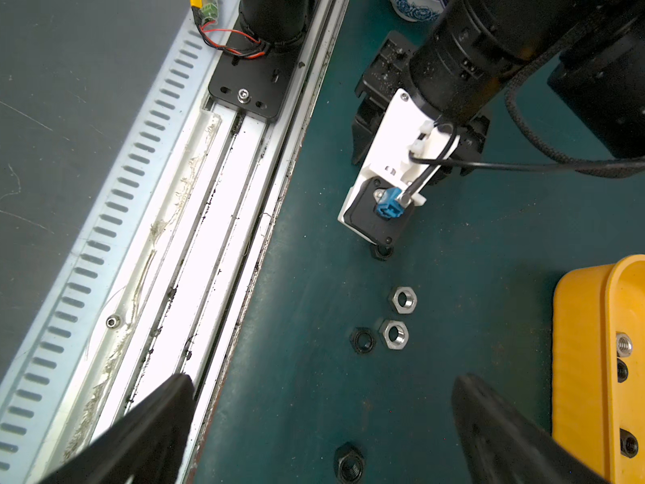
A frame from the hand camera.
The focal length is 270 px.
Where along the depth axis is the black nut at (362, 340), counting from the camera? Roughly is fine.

About 263 millimeters

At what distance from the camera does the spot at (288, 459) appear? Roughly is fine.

About 233 millimeters

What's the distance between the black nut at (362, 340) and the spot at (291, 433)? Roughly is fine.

About 97 millimeters

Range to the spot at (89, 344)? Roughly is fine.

About 213 millimeters

